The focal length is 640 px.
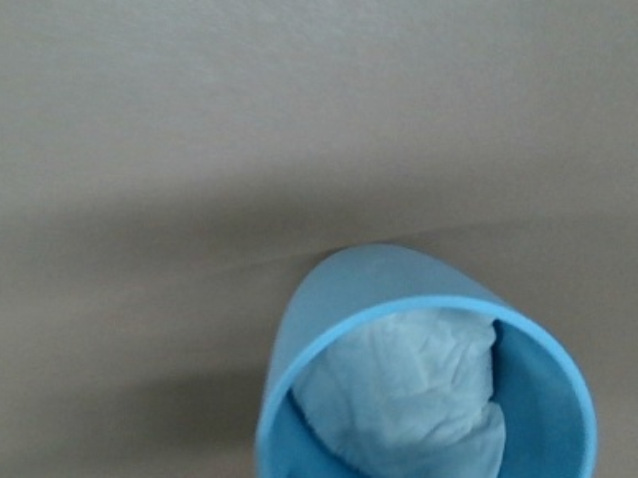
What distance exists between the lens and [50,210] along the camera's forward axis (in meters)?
0.222

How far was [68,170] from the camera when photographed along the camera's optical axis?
8.65 inches

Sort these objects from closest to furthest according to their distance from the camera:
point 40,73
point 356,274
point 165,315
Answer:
point 356,274, point 40,73, point 165,315

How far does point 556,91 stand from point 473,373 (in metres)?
0.104

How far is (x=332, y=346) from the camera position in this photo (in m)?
0.197

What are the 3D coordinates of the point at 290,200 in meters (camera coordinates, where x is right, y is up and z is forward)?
(-0.010, 0.014, 0.229)

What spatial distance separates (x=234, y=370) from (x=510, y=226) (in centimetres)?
11.6

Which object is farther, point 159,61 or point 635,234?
point 635,234

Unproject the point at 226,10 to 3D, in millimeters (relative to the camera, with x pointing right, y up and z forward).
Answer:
(-31, 75, 212)

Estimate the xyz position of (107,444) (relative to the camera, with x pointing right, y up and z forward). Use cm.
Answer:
(-8.3, -8.1, 24.5)

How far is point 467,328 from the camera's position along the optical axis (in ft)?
0.631

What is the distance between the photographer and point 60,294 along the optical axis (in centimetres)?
23.0

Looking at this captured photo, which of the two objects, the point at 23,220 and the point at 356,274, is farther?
the point at 23,220

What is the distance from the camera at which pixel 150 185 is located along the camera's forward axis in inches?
8.79

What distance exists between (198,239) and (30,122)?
2.75 inches

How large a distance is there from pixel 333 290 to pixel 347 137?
6.6 centimetres

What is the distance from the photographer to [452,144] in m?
0.229

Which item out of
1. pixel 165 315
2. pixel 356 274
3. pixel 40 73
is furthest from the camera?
pixel 165 315

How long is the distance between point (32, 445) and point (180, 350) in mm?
72

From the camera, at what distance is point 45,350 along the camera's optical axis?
0.234m

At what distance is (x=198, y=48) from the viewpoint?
214 millimetres

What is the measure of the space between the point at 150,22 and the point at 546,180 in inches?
5.84

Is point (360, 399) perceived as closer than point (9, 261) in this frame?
Yes
